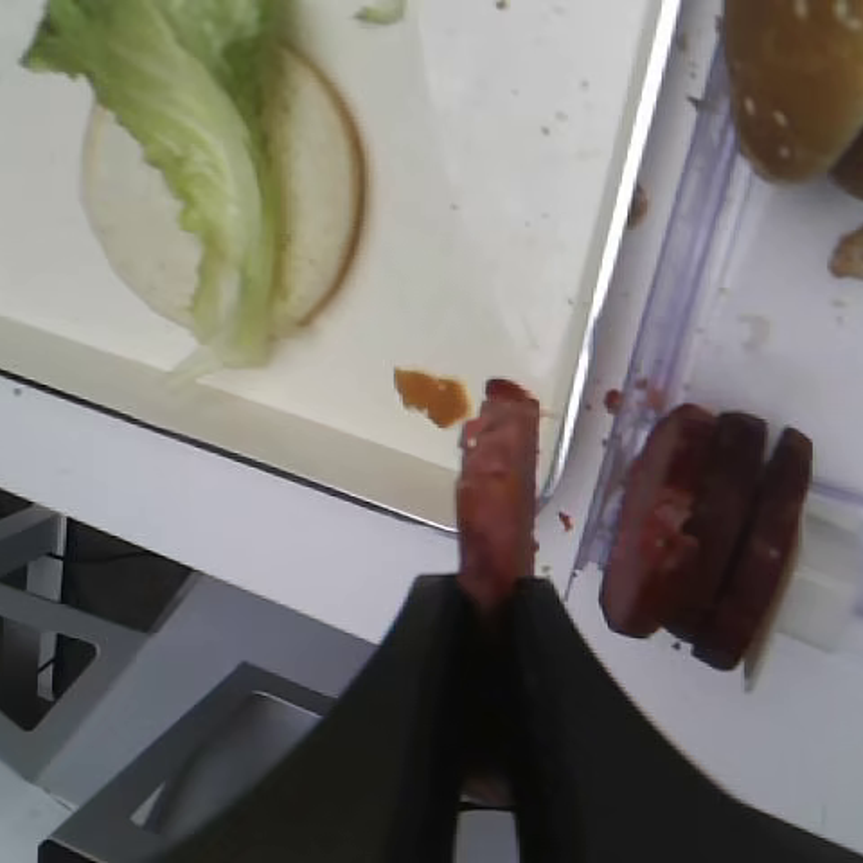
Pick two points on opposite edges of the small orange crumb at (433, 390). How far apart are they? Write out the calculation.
Real size ≈ 1.4 cm
Edges: (428, 419), (436, 374)
Size in the image = √((436 - 428)² + (419 - 374)²) = 46 px
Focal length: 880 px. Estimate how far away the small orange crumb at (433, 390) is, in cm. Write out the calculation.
Distance = focal length × real size / size in the image = 880 × 1.4 / 46 = 26.8 cm
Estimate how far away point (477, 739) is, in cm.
10.2
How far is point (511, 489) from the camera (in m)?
0.109
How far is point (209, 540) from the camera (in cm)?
31.1
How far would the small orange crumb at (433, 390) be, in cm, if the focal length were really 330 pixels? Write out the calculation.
Distance = focal length × real size / size in the image = 330 × 1.4 / 46 = 10.0 cm
